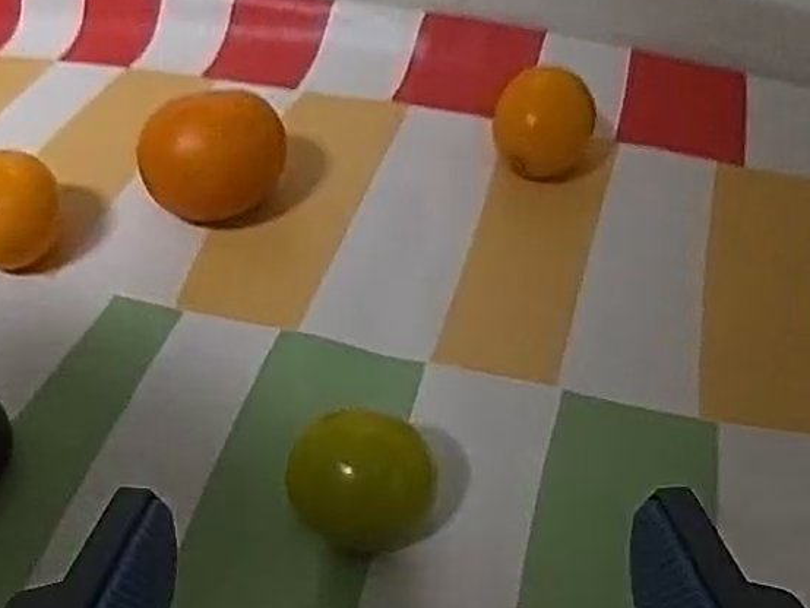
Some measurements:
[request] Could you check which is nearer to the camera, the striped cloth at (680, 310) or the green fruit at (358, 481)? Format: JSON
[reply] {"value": "green fruit"}
